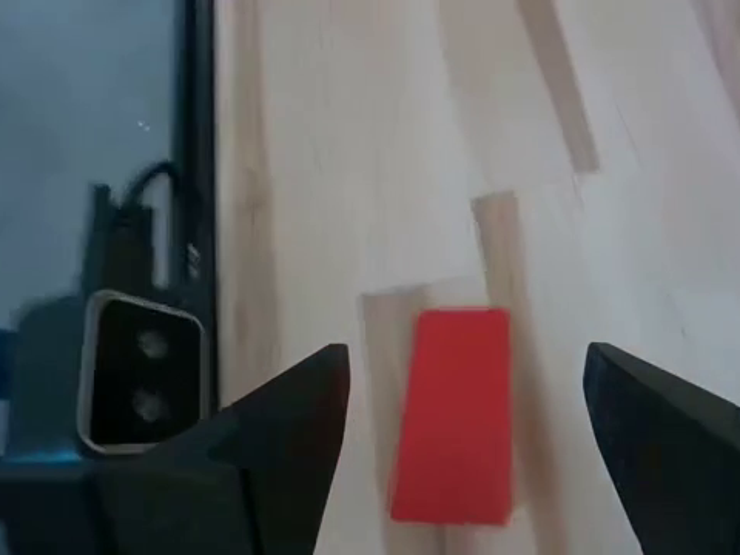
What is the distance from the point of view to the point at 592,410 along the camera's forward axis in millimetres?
98

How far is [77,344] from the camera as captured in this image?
14.0 centimetres

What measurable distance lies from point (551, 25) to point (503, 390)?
136mm

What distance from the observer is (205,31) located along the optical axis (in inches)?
9.43

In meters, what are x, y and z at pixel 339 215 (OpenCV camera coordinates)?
(-0.011, -0.023, 0.190)

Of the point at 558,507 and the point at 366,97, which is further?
the point at 366,97

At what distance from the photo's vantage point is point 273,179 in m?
0.205

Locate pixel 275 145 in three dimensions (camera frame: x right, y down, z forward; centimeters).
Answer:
(-3.8, -5.4, 20.9)

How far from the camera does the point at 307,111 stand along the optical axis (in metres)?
0.208

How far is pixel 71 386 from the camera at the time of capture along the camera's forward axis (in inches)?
5.39

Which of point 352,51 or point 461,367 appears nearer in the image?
point 461,367

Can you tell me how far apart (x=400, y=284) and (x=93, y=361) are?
0.092 metres

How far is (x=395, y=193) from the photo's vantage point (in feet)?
0.604

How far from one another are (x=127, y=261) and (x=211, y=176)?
0.063m

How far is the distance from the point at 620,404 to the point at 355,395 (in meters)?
0.098

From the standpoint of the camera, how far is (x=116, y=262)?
15.9cm
